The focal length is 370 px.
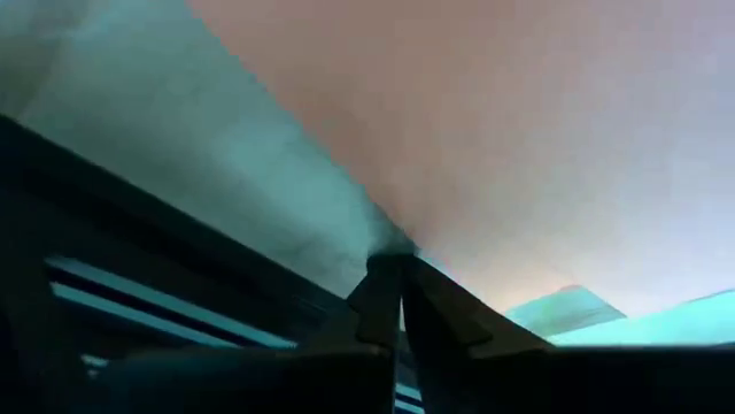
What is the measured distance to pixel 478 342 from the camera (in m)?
0.059

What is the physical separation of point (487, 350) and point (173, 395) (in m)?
0.042

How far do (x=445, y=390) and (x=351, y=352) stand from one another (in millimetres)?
42

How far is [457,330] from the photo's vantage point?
2.49 inches

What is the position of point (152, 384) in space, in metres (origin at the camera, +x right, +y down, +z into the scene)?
(-0.020, 0.016, 0.034)

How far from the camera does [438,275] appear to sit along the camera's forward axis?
0.089 m

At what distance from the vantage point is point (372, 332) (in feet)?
0.201

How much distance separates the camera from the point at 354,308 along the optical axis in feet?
0.231

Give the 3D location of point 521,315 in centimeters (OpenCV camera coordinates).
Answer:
(5.8, 4.0, 14.2)

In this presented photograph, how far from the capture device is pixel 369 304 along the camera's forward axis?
7.3cm

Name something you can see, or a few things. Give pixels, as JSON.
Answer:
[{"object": "flat orange paper sheet", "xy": [518, 127]}]

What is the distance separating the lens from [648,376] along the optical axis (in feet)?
0.115

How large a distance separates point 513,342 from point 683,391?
2.5 cm

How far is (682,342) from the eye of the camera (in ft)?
0.517

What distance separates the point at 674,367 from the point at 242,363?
0.041m

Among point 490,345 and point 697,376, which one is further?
point 490,345
